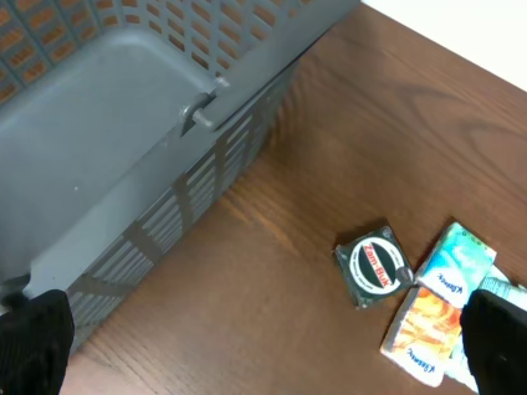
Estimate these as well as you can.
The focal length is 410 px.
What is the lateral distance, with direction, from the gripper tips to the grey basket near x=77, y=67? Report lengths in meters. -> Left 0.209 meters
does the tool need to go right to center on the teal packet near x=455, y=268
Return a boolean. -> True
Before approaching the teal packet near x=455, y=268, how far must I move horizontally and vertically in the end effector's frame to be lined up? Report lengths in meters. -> Right 0.190 meters, then down 0.189 meters
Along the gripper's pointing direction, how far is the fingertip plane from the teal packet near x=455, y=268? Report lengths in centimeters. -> 24.5 centimeters
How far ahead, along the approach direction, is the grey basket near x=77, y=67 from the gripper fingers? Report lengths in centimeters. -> 38.3 centimeters
